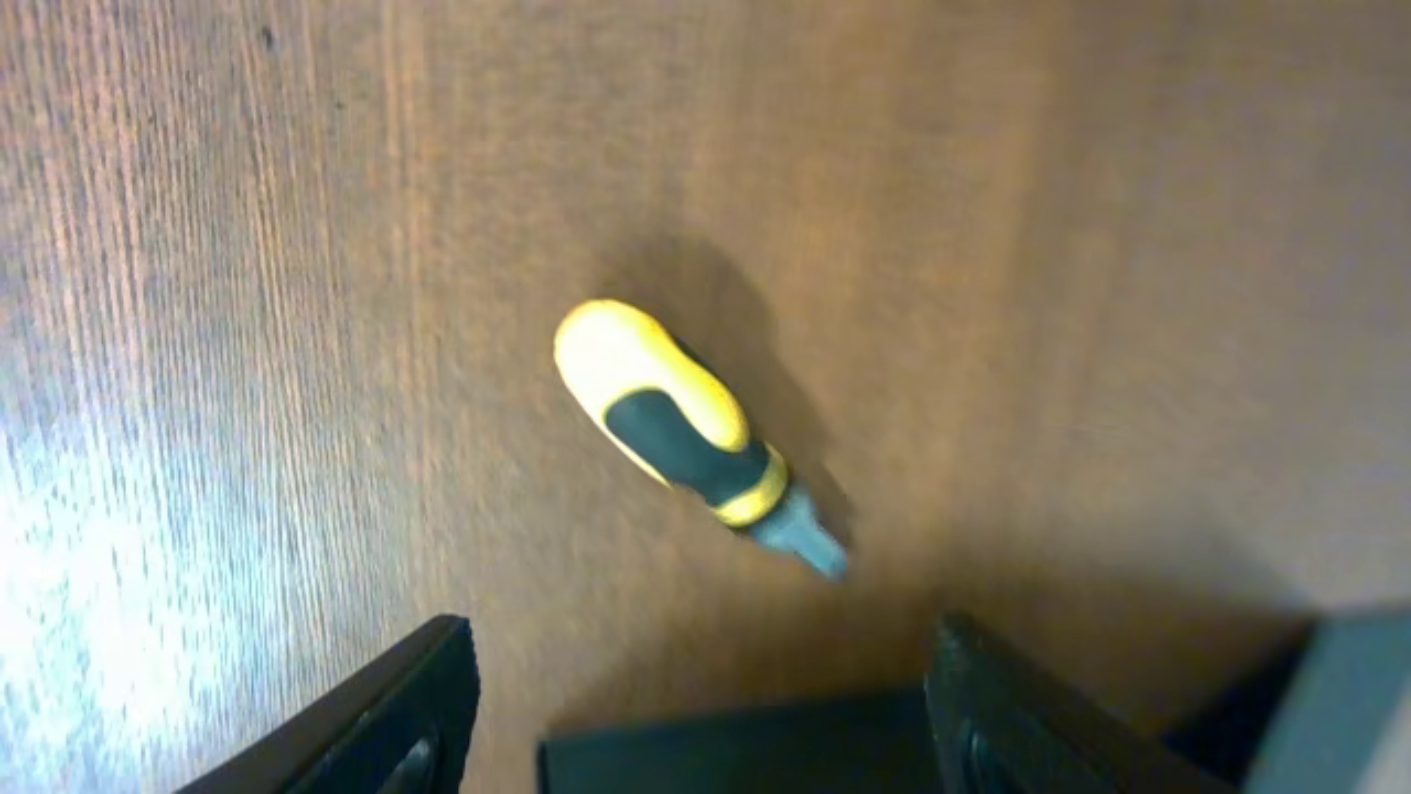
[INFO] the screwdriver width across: 27 millimeters.
